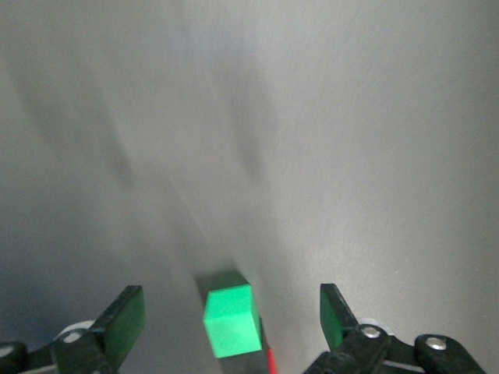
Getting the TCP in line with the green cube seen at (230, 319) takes 0.4 centimeters left and 2.9 centimeters down.
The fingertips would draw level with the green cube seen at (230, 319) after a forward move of 3.9 centimeters.
